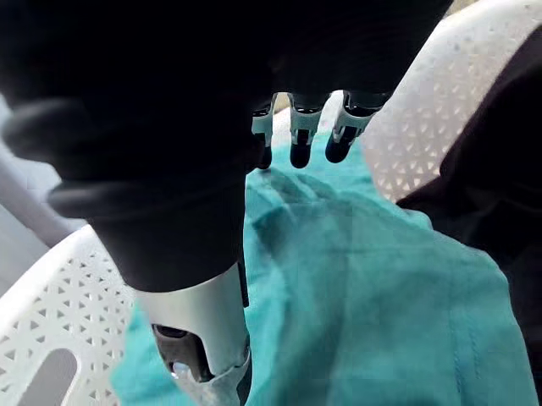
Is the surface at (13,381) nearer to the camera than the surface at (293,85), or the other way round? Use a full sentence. Out of the surface at (293,85) and the surface at (13,381), closest to the camera is the surface at (293,85).
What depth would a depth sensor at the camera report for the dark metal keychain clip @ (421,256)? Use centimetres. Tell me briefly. I can't see the dark metal keychain clip here.
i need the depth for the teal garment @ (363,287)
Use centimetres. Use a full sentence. Relative to the camera, the teal garment @ (363,287) sits at a depth of 13.4 cm.
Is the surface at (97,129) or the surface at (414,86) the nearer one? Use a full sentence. Weighing the surface at (97,129) against the surface at (414,86) for camera distance, the nearer is the surface at (97,129).
